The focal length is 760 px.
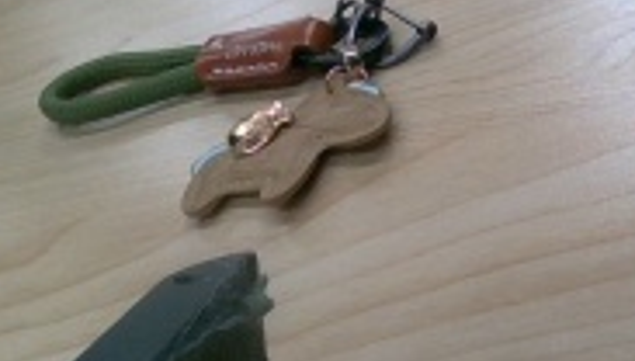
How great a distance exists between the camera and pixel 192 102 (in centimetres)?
24.8

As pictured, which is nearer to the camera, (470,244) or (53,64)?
(470,244)

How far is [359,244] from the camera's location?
0.17 meters

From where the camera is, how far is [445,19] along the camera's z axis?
0.735 ft

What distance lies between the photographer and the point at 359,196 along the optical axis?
184 millimetres

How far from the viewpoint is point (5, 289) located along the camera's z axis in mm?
216

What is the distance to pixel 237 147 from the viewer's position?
0.686 ft

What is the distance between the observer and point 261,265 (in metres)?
0.18

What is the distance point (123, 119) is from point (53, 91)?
3.0cm

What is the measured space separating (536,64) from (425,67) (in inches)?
1.27

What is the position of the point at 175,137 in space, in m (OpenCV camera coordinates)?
(-0.040, -0.012, 0.237)

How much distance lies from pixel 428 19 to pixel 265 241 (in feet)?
0.29

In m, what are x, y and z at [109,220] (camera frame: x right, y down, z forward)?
(-0.054, 0.011, 0.219)

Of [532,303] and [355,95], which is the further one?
[355,95]

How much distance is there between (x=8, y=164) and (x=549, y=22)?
0.17m

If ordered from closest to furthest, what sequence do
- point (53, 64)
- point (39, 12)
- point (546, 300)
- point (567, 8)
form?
point (546, 300)
point (567, 8)
point (53, 64)
point (39, 12)

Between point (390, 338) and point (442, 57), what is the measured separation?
0.09m

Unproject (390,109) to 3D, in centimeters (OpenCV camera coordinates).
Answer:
(1.9, -1.8, 19.6)

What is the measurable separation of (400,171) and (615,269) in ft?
0.20

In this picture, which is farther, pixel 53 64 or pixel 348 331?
pixel 53 64

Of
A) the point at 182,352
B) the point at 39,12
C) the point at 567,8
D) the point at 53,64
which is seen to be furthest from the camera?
the point at 39,12

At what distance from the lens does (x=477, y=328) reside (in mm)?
141

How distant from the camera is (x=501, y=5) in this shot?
0.716 ft
